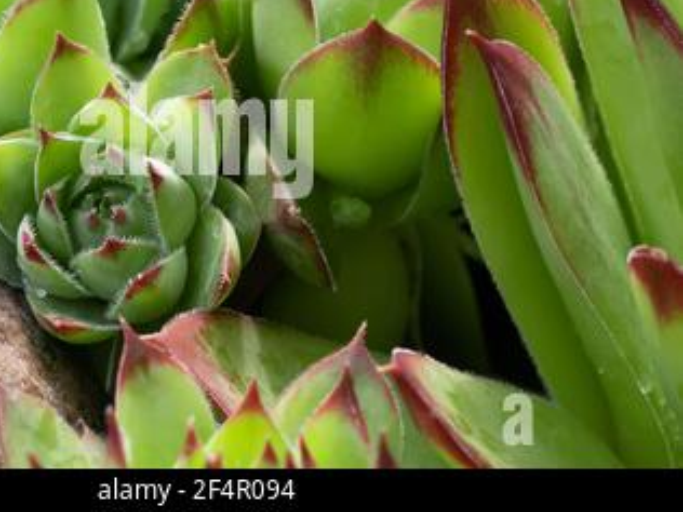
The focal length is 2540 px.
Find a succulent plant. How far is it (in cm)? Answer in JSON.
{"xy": [288, 409], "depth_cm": 21.0}
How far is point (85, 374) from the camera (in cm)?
24.3
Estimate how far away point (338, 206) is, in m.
0.247
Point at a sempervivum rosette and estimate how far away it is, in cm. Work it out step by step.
Position in the image: (111, 197)
Edges: (9, 281), (230, 89)
Apparent size = √((230 − 9)² + (281 − 89)²) = 293 px
Physical size ≈ 2.7 cm
Depth = focal length × physical size ÷ apparent size = 2540 × 2.7 ÷ 293 = 23.4 cm
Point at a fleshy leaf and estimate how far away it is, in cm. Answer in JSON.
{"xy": [500, 189], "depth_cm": 22.3}
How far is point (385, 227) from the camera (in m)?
0.251
